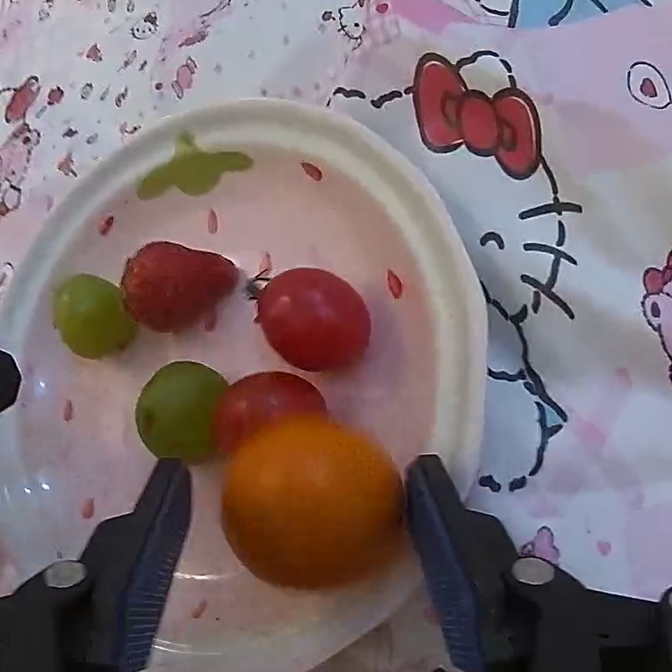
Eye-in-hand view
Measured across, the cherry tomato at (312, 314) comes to 3.2 cm.
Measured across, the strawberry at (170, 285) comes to 3.4 cm.
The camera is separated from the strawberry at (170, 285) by 17.9 cm.
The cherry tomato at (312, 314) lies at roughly 14.8 cm from the camera.
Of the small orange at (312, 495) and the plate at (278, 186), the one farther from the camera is the plate.
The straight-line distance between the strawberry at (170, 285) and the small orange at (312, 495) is 10.2 cm.
